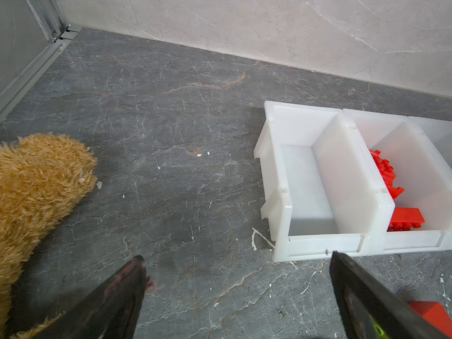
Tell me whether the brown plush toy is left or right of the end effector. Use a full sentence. For alignment with the brown plush toy, the direction of travel is left.
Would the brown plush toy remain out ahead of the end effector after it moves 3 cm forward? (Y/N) Y.
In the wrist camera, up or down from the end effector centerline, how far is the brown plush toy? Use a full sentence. Viewed through the wrist-mounted camera, the brown plush toy is displaced vertically from the gripper's boresight by 0.8 cm up.
